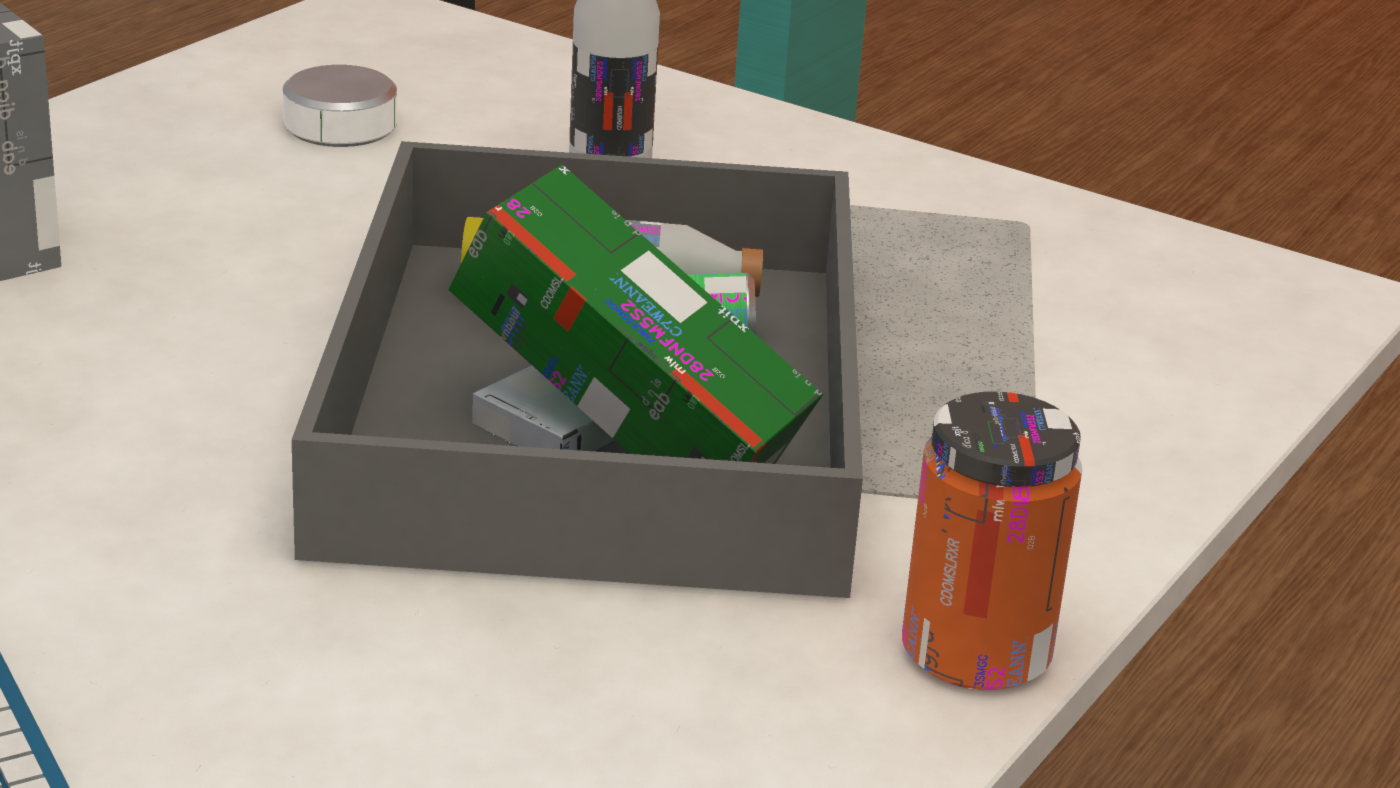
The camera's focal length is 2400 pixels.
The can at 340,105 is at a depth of 1.8 metres.
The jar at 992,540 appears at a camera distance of 1.2 metres.
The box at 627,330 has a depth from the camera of 1.3 metres.
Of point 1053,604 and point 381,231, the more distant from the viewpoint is point 381,231.
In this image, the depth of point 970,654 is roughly 1.2 metres.
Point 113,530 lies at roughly 1.3 metres from the camera.
